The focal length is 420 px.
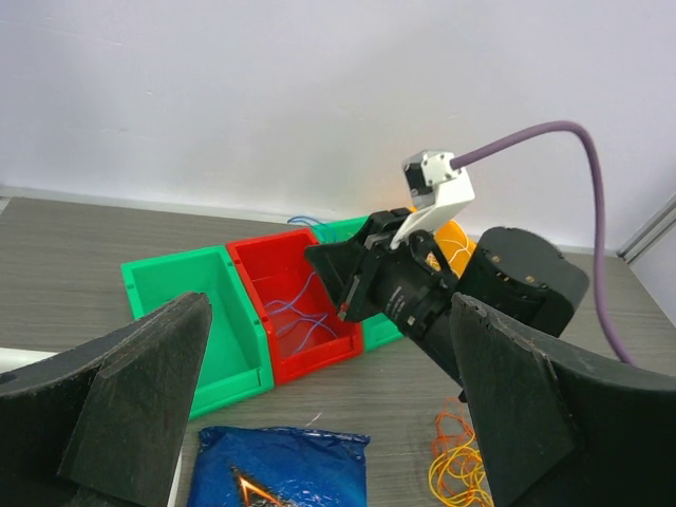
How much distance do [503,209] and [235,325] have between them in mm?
534

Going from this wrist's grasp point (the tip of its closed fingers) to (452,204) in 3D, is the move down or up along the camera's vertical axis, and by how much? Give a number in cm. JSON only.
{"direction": "up", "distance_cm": 5.5}

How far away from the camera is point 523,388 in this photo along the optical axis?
0.094 metres

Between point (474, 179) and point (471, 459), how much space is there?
0.445 m

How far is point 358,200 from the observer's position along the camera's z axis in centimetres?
71.9

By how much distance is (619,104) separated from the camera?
635mm

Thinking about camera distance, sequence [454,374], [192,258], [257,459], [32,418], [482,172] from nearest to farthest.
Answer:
[32,418] → [454,374] → [257,459] → [192,258] → [482,172]

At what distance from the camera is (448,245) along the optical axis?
26.11 inches

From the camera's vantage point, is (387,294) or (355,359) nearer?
(387,294)

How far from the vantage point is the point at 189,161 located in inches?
24.84

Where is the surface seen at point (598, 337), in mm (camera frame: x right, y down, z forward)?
(425, 134, 673)

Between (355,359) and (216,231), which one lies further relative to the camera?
(216,231)

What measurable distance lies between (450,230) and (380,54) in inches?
11.24

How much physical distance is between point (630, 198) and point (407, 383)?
1.961ft

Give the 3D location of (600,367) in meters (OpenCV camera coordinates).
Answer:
(0.052, 0.022, 0.082)

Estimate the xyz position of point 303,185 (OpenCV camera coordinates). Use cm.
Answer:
(-5.8, -11.6, 68.6)

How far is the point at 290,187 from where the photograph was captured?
68.6cm

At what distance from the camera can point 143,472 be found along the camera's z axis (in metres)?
0.098

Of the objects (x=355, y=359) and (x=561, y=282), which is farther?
(x=355, y=359)

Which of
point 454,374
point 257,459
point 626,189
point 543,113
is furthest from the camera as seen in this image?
point 626,189

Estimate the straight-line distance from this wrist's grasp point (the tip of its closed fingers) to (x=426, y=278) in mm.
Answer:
183

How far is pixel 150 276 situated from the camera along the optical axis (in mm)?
484

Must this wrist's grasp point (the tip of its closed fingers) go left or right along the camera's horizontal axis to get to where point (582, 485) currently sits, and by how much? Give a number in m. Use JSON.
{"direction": "right", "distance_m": 0.047}

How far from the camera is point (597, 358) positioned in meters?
0.088

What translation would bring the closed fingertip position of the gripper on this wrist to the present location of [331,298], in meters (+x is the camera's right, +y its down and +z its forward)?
(-0.004, 0.022, 0.239)

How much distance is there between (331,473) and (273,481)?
5.9 cm

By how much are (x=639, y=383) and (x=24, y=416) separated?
9.8 centimetres
